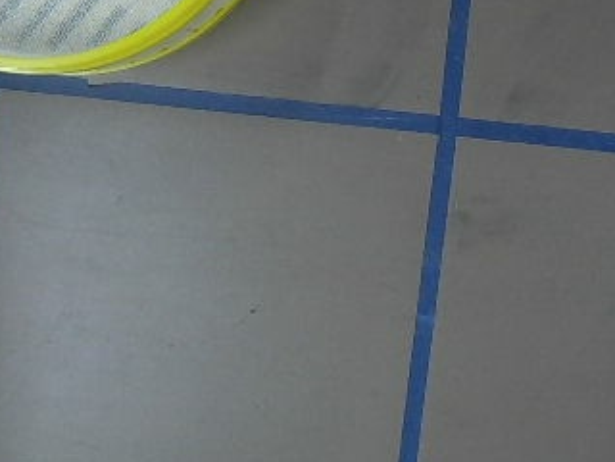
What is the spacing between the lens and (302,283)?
0.48 meters

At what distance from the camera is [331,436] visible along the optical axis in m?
0.49

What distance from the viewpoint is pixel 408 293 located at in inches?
18.51

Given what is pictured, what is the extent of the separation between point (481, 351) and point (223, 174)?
0.17m

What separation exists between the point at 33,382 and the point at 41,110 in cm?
14.6

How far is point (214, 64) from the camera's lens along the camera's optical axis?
46.1cm

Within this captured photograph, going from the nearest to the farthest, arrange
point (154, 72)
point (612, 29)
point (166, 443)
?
point (612, 29) → point (154, 72) → point (166, 443)

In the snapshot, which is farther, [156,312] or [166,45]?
[156,312]

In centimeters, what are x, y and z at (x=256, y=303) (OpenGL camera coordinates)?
(-2.7, -3.8, -48.0)

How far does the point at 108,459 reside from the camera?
1.658 ft

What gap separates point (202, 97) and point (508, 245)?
177mm

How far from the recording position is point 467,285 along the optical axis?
46.6cm

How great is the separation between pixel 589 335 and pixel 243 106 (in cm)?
21.8

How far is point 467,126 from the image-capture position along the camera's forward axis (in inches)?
17.77

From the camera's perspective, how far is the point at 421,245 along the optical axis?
1.525 ft

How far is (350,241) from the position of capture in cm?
46.9

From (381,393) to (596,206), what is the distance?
151 mm

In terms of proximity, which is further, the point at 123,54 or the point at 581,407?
the point at 581,407

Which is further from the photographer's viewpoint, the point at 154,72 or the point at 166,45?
the point at 154,72

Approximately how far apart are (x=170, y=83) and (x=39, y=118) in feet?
0.23

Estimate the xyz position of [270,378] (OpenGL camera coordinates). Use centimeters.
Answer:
(-1.9, -7.8, -48.7)

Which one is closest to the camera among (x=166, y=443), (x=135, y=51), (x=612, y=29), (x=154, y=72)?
(x=135, y=51)

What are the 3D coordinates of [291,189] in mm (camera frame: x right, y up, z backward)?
(-8, 22, -468)
